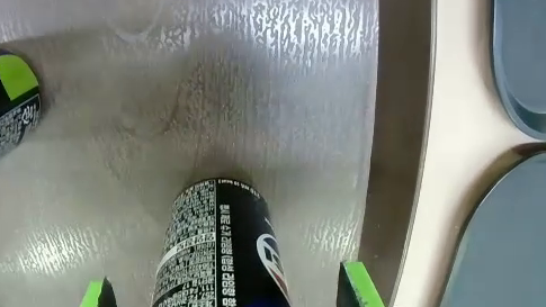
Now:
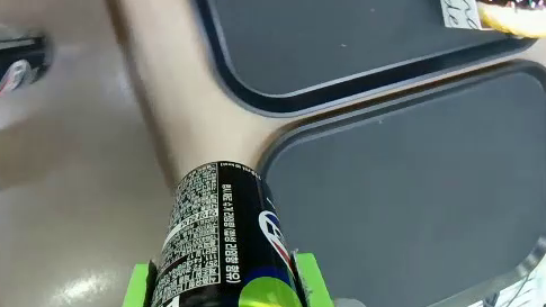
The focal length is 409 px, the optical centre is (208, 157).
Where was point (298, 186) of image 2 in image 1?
[501, 226]
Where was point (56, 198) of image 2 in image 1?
[177, 173]
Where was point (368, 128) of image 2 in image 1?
out of view
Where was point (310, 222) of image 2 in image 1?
[488, 270]
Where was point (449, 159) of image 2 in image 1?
out of view
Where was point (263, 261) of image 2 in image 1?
on the gripper
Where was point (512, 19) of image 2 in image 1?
out of view
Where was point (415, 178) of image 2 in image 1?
out of view
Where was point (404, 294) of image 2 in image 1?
out of view
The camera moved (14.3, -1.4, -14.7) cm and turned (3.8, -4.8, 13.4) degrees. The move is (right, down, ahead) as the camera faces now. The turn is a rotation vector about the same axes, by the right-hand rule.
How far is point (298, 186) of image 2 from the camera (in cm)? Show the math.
Same point in image 1: (501, 226)
Lens distortion: too large to triangulate
Depth by eye ≈ 35.0 cm
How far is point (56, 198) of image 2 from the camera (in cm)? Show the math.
Same point in image 1: (177, 173)
Lens distortion: too large to triangulate
Depth by eye ≈ 35.3 cm
